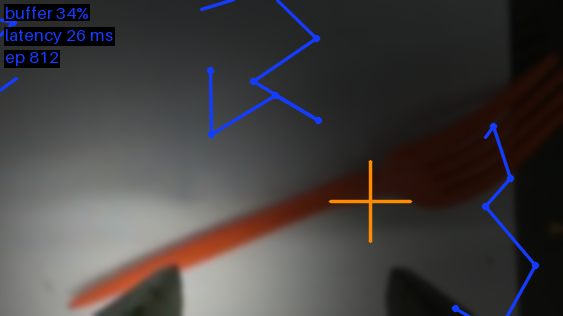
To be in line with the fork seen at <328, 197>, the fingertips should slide 12 mm right.
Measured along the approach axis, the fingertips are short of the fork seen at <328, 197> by 23 mm.
